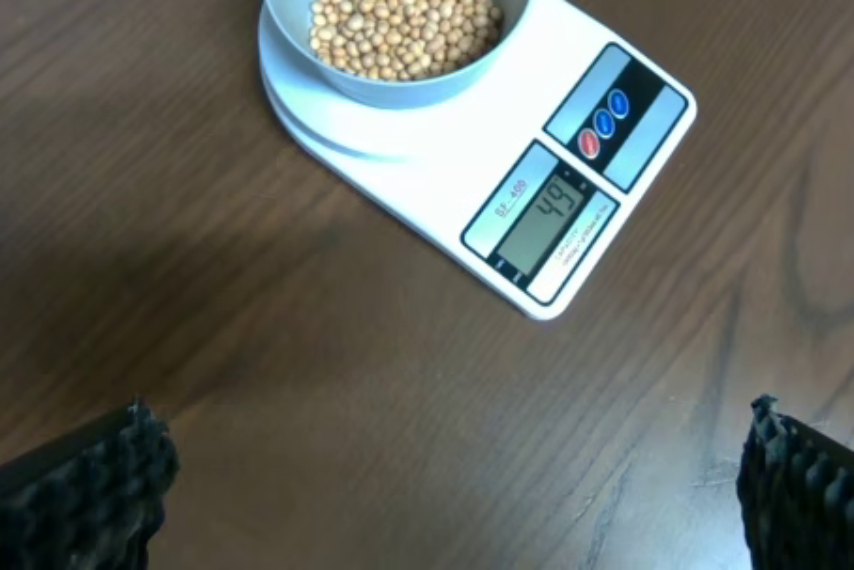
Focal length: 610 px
The display at (x=546, y=219) within 100mm of the fingers' ends? True or false?
Answer: false
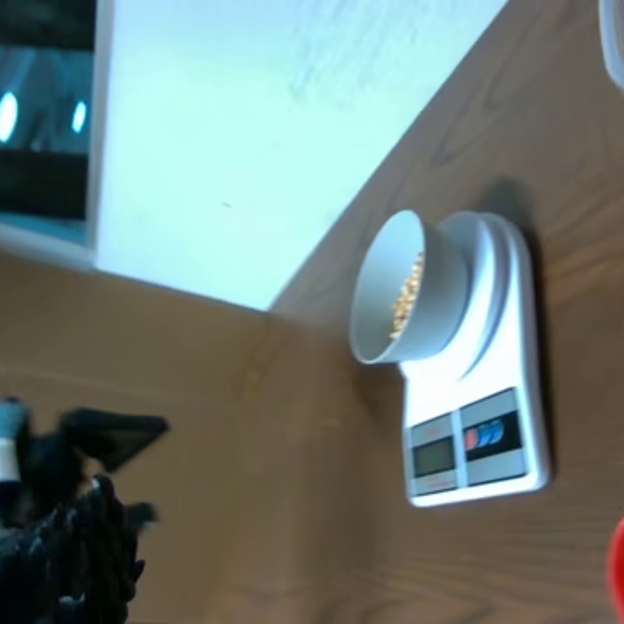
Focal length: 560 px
The scale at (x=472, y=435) within 500mm of the fingers' ends? True or false?
Answer: true
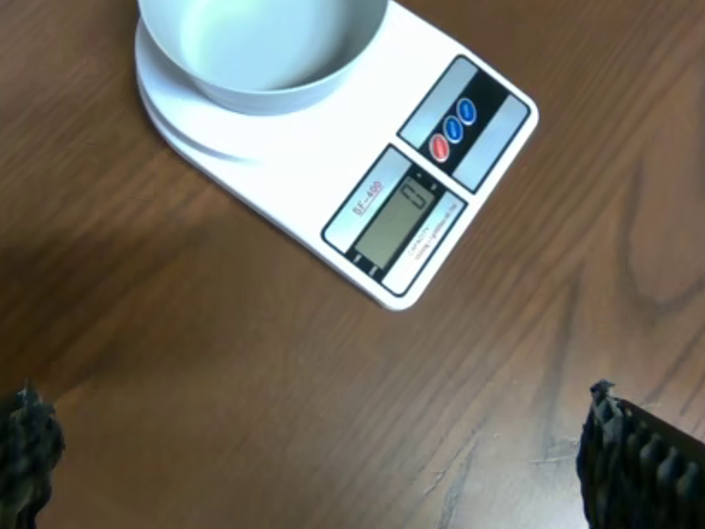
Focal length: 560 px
The small round blue button at (x=467, y=109) within 200mm of the fingers' ends? True or false?
Answer: false
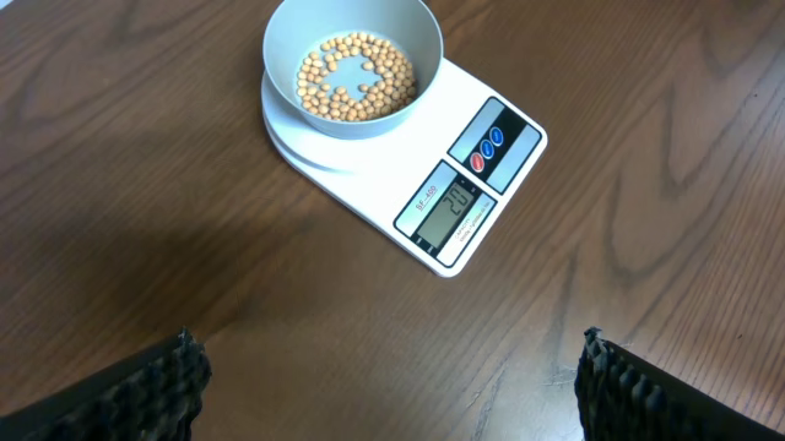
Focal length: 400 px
The scale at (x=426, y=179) within 400mm of the fingers' ends? True or false?
Answer: true
